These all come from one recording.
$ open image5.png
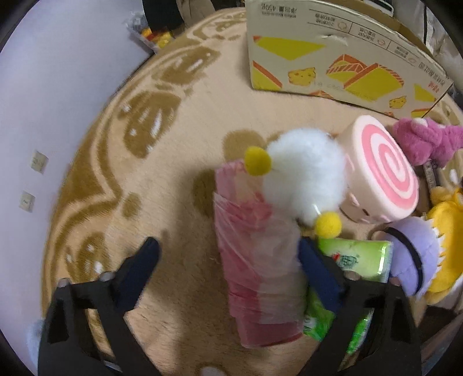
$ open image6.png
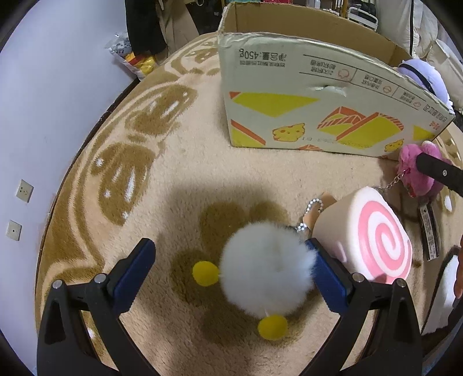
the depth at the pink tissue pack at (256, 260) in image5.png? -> The camera's distance to the pink tissue pack at (256, 260) in image5.png comes out to 9.8 centimeters.
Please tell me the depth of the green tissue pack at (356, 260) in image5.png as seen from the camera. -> Along the camera's viewing axis, the green tissue pack at (356, 260) in image5.png is 7.9 centimeters out.
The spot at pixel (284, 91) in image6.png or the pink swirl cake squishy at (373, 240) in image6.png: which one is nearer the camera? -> Checking the spot at pixel (284, 91) in image6.png against the pink swirl cake squishy at (373, 240) in image6.png, the one with less depth is the pink swirl cake squishy at (373, 240) in image6.png.
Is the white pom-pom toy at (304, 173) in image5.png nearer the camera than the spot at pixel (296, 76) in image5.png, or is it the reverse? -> Looking at the white pom-pom toy at (304, 173) in image5.png and the spot at pixel (296, 76) in image5.png, what sits nearer the lens is the white pom-pom toy at (304, 173) in image5.png.
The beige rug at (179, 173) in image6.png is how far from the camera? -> The picture puts the beige rug at (179, 173) in image6.png at a depth of 16.2 centimeters.
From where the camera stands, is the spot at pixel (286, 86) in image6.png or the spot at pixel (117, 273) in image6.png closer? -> In the depth comparison of the spot at pixel (286, 86) in image6.png and the spot at pixel (117, 273) in image6.png, the closer one is the spot at pixel (117, 273) in image6.png.
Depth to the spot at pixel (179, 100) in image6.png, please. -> The spot at pixel (179, 100) in image6.png is at a depth of 21.0 centimeters.
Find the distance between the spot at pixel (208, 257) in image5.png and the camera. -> The distance from the camera to the spot at pixel (208, 257) in image5.png is 12.5 centimeters.
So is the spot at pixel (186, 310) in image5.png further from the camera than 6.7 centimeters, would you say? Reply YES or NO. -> YES
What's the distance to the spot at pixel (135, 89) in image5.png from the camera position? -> From the lens, the spot at pixel (135, 89) in image5.png is about 21.4 centimeters away.
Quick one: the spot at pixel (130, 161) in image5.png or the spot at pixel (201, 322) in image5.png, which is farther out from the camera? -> Between the spot at pixel (130, 161) in image5.png and the spot at pixel (201, 322) in image5.png, the one that lies farther from the camera is the spot at pixel (130, 161) in image5.png.
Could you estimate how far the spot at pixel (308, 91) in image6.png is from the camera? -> The picture puts the spot at pixel (308, 91) in image6.png at a depth of 9.5 centimeters.
